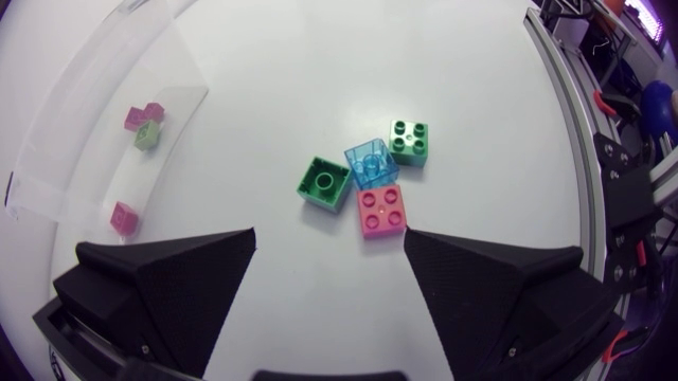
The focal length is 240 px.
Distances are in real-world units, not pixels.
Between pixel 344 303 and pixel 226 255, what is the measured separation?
11.7 centimetres

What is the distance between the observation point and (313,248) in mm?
179

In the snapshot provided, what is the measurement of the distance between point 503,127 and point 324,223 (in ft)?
0.646

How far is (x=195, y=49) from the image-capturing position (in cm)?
35.8

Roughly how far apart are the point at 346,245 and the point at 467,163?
12.4cm

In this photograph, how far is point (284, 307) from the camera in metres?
0.163

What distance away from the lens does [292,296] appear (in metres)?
0.166

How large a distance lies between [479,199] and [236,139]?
9.38 inches

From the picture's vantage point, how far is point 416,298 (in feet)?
0.491

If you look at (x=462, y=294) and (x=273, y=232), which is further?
(x=273, y=232)

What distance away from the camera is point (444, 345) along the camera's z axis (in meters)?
0.064

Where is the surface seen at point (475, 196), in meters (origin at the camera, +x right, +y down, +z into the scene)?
(0.121, 0.020, 0.172)

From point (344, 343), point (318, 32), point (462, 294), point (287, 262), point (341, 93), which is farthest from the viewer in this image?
point (318, 32)

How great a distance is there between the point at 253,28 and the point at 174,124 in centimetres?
21.8

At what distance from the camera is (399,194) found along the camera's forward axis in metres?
0.166

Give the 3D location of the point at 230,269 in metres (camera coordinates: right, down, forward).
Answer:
(-0.035, 0.035, 0.076)

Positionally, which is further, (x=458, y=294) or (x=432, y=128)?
(x=432, y=128)

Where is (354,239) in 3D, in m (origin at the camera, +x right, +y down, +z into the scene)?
(0.019, 0.051, 0.177)

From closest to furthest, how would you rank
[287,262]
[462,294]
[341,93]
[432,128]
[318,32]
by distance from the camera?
1. [462,294]
2. [287,262]
3. [432,128]
4. [341,93]
5. [318,32]

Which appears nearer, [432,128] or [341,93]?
[432,128]

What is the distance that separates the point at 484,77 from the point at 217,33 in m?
0.446

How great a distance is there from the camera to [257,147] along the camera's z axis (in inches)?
8.99

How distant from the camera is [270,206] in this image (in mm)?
200
